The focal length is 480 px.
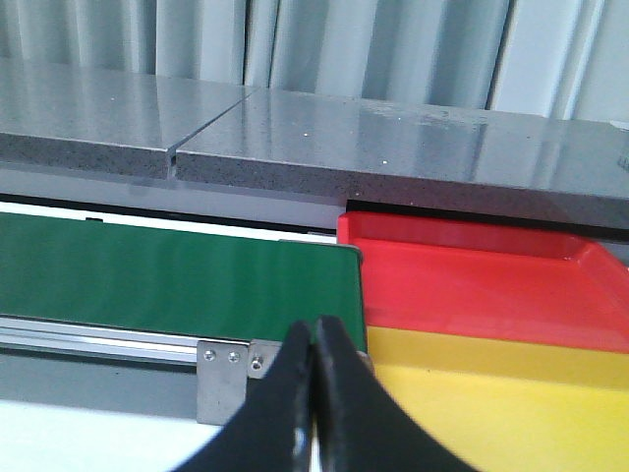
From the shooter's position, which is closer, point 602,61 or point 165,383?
point 165,383

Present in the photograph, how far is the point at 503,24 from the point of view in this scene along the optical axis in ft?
3.699

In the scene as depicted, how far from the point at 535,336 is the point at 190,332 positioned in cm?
27.8

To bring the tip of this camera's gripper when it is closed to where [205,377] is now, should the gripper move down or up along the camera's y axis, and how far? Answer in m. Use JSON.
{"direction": "down", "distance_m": 0.068}

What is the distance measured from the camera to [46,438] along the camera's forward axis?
0.313 m

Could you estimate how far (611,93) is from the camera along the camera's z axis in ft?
3.719

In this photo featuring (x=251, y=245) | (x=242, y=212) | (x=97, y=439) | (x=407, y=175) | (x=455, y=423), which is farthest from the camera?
(x=242, y=212)

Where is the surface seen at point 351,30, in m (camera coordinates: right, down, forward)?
(0.097, -0.473, 1.190)

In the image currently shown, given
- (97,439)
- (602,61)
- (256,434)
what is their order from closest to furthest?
1. (256,434)
2. (97,439)
3. (602,61)

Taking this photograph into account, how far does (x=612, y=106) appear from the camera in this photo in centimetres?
114.5

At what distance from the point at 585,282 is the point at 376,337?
314 mm

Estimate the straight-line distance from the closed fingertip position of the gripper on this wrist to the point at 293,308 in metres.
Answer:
0.237

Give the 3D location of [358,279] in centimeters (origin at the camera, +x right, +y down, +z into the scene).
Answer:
(3.8, 4.5, 39.7)

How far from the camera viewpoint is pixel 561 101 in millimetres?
1150

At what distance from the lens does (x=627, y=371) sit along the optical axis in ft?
1.303

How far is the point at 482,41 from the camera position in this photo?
1.149m

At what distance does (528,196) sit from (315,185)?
0.834 ft

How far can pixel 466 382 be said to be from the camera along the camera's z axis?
0.392 meters

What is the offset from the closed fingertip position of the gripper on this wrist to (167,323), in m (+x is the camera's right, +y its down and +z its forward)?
(-0.098, 0.033, 0.204)

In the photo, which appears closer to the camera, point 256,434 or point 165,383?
point 256,434

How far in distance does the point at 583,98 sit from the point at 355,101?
54.2cm

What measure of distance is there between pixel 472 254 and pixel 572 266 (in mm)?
121

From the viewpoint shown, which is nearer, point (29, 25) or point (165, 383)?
point (165, 383)

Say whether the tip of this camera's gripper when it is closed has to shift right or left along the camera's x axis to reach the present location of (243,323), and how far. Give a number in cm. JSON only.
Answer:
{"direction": "left", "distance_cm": 4.9}

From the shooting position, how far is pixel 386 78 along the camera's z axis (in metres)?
1.233

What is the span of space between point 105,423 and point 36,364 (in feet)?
0.291

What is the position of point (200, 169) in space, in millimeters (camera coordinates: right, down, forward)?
(-137, -68, 596)
